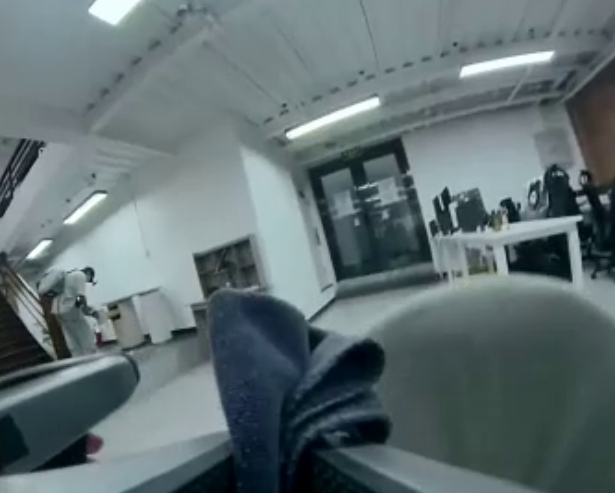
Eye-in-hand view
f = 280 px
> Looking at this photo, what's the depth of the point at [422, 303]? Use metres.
0.268 m
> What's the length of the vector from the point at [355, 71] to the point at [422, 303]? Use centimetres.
361.8 cm
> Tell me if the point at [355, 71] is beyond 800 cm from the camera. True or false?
false
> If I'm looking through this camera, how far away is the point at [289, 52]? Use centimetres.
255.7 cm
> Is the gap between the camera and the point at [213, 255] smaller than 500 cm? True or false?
true
